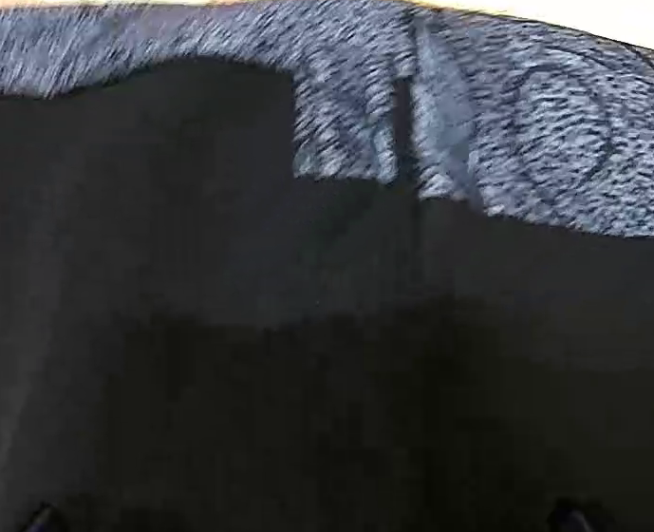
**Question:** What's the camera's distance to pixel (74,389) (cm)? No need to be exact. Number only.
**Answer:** 15

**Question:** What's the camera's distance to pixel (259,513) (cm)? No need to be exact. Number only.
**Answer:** 14

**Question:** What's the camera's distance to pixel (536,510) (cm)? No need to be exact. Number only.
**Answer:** 14

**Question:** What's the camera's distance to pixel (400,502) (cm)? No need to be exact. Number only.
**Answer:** 14

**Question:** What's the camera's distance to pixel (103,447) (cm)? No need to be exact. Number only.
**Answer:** 14

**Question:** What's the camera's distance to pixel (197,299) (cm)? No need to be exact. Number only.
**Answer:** 16

